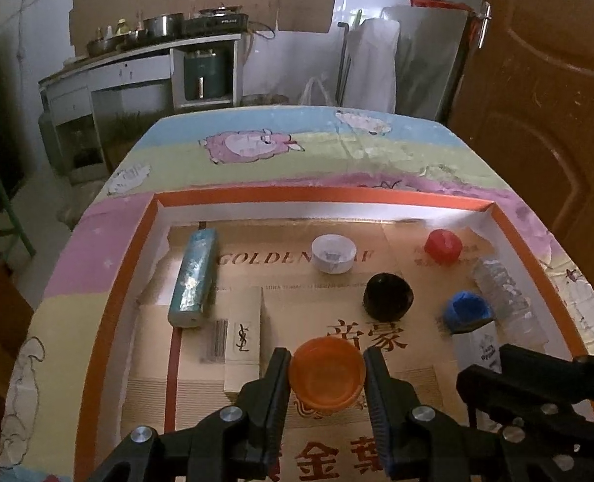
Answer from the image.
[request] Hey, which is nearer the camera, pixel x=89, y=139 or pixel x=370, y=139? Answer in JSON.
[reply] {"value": "pixel x=370, y=139"}
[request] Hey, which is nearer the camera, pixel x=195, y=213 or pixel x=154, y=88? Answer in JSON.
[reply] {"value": "pixel x=195, y=213"}
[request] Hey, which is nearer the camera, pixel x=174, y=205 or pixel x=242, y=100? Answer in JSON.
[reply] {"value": "pixel x=174, y=205"}
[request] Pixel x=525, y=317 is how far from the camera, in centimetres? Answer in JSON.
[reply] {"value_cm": 15.4}
